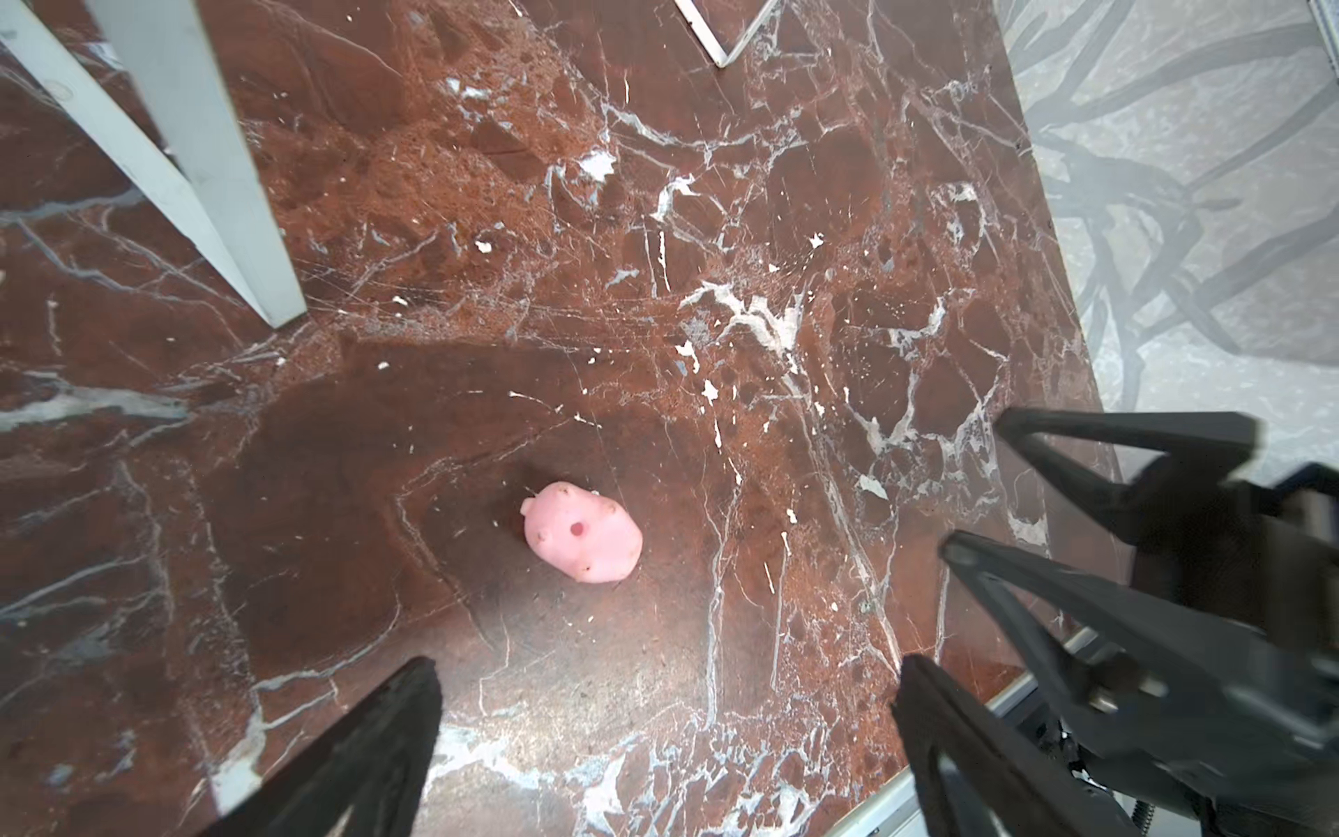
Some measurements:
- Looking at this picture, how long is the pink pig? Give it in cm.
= 4.9
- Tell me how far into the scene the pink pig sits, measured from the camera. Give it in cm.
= 17.8
